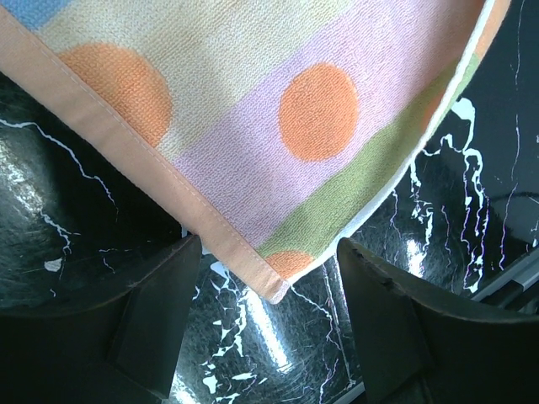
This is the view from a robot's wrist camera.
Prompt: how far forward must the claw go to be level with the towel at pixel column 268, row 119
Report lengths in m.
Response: Approximately 0.040 m

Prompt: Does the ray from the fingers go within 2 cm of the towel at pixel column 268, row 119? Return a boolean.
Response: False

